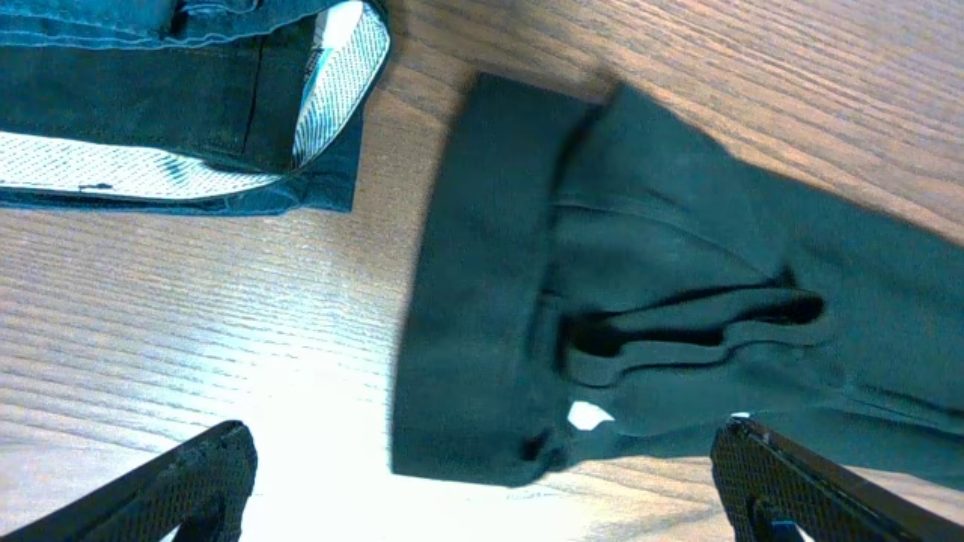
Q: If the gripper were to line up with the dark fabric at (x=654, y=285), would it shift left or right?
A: right
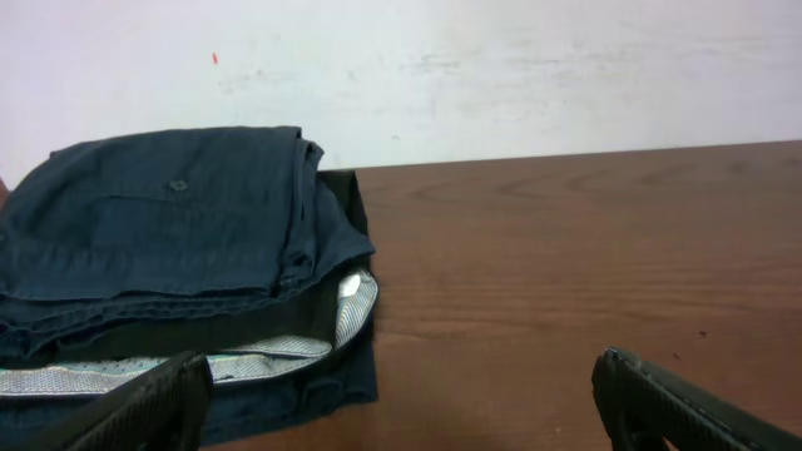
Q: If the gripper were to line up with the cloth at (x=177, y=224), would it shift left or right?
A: left
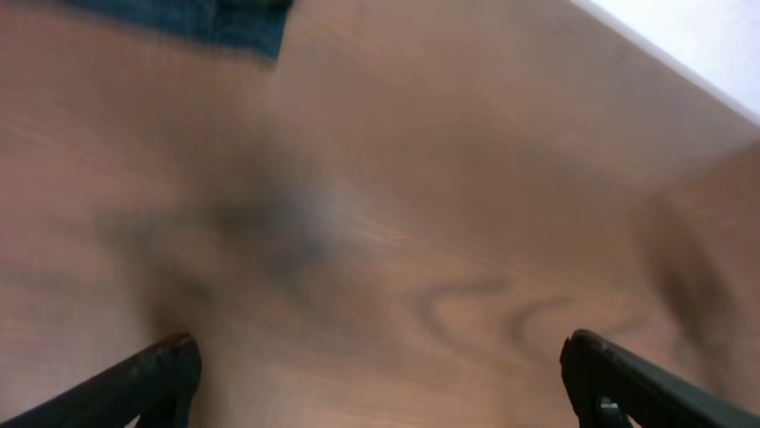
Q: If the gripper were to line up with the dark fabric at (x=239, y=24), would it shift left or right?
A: left
